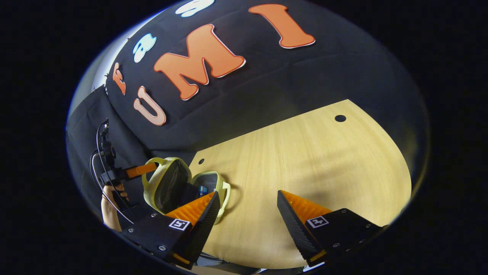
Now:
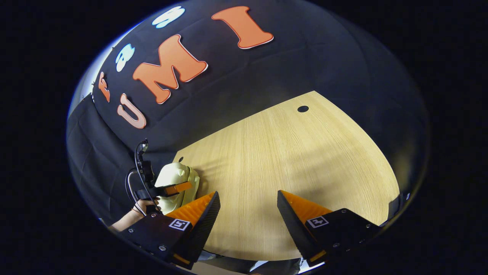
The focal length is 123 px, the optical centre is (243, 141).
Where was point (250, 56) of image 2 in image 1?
[292, 56]
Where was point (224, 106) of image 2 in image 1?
[258, 108]
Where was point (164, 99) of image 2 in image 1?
[190, 96]
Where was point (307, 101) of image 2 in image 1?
[343, 110]
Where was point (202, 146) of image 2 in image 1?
[227, 149]
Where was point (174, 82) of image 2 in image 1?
[204, 77]
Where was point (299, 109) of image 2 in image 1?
[336, 118]
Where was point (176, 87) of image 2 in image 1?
[205, 82]
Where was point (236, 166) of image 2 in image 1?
[271, 175]
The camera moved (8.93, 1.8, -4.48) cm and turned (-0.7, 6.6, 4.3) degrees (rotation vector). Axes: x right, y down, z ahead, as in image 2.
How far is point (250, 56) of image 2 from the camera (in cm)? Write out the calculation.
In image 1: (292, 56)
Lens distortion: too large to triangulate
Estimated depth: about 40.7 cm
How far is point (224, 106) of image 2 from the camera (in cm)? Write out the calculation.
In image 1: (258, 108)
Lens distortion: too large to triangulate
Estimated depth: about 61.6 cm
